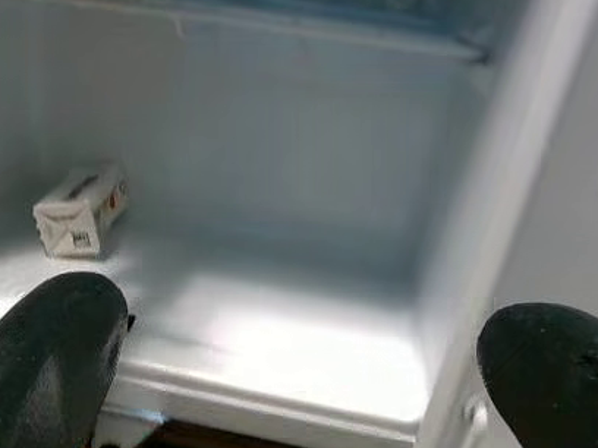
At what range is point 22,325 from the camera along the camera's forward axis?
2.87 inches

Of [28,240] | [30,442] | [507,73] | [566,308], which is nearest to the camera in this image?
[30,442]

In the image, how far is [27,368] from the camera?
65mm

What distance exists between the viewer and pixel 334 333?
391mm

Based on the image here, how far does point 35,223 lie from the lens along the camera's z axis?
453mm

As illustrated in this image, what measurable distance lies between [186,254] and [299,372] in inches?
6.05

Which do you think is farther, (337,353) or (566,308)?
(337,353)

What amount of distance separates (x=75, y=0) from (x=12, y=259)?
182mm

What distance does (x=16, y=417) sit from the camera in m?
0.060

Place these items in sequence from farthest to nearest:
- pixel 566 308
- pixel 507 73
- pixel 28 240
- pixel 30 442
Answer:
1. pixel 28 240
2. pixel 507 73
3. pixel 566 308
4. pixel 30 442

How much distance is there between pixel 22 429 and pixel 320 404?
278 millimetres

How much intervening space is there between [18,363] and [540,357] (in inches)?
2.77

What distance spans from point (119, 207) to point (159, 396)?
0.638ft

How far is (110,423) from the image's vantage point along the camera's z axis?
0.325 metres

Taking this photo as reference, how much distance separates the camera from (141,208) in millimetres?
493

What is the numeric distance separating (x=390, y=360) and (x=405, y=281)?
0.311 ft

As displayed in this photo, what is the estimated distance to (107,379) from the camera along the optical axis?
9.4 cm

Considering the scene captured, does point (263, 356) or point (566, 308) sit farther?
point (263, 356)

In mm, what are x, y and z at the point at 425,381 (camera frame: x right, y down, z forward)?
(74, 92, 343)

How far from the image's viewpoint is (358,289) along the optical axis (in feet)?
1.455

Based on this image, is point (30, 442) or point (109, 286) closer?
point (30, 442)

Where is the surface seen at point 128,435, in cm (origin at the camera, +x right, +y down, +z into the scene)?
(-9.7, 12.0, 32.2)

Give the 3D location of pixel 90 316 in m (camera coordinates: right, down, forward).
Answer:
(-0.031, 0.014, 0.085)
